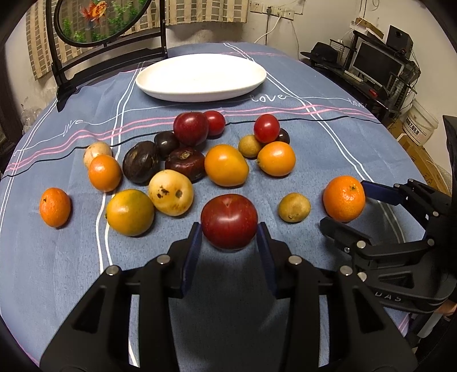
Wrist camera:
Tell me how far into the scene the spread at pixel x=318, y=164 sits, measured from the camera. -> The depth of the spread at pixel x=318, y=164 is 19.2 cm.
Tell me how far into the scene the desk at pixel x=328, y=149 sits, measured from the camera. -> The depth of the desk at pixel x=328, y=149 is 21.0 cm.
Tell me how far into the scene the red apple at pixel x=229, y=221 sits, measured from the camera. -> The depth of the red apple at pixel x=229, y=221 is 11.1 cm.
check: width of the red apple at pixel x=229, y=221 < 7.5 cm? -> yes
